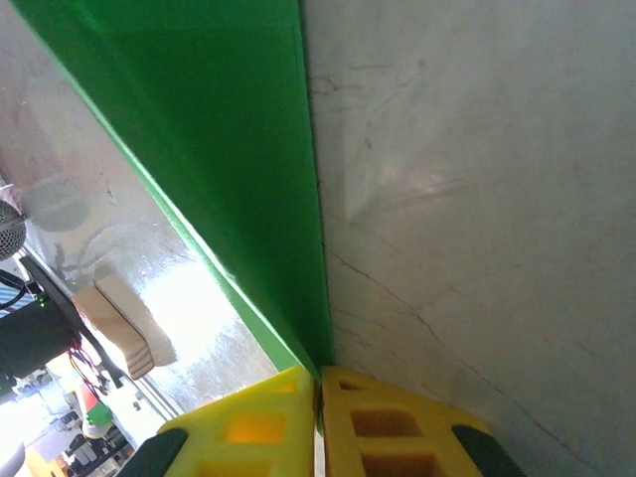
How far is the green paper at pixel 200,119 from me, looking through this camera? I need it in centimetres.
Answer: ~6.7 cm
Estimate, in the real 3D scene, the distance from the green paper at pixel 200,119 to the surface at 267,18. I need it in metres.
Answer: ~0.022 m
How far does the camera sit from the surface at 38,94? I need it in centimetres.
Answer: ~14.0 cm
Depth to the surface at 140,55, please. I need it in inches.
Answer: ~2.6 in
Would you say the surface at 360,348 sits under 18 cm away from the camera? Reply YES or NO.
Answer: YES
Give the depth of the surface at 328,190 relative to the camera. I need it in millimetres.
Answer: ~63 mm
